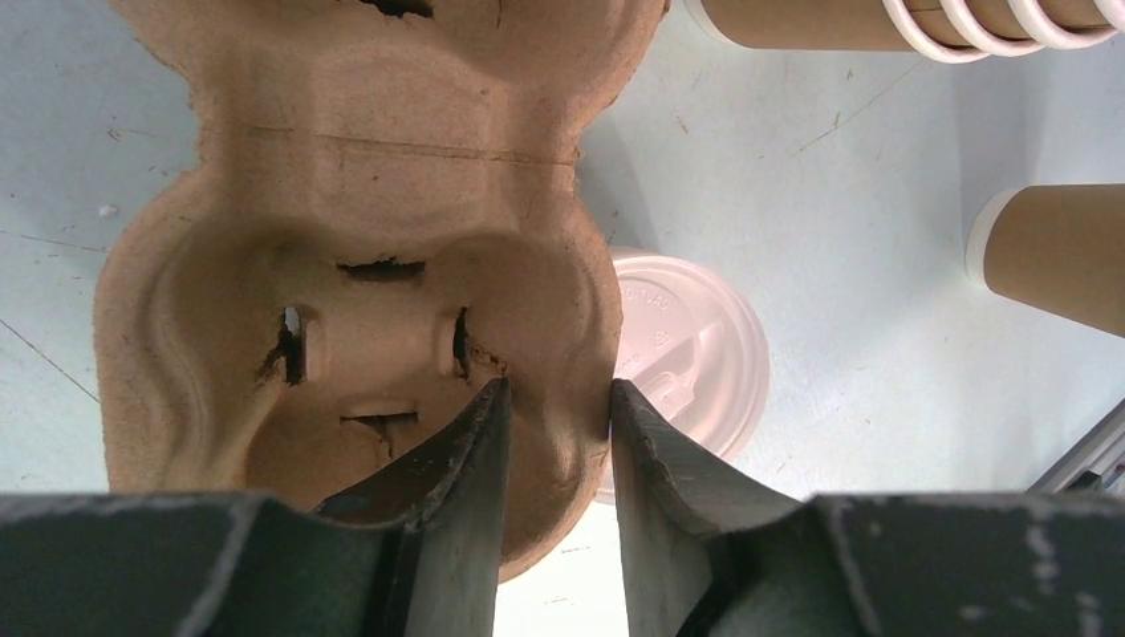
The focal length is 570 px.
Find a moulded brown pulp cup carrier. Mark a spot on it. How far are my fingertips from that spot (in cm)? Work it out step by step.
Where the fingertips would meet: at (559, 388), depth: about 14.9 cm
Moulded brown pulp cup carrier: at (365, 268), depth: about 13.4 cm
Ahead = object depth - fingertip depth = 13.4 - 14.9 = -1.5 cm
Right of the fingertips: about -4.6 cm
Down from the fingertips: about -3.0 cm
Distance = sqrt(ahead^2 + right^2 + down^2) = sqrt((-1.5)^2 + (-4.6)^2 + (-3.0)^2) = 5.7 cm
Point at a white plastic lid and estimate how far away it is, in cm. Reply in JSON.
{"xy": [693, 354], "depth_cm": 21.3}
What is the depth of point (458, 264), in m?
0.135
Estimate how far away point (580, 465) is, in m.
0.135
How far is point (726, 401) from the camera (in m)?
0.216
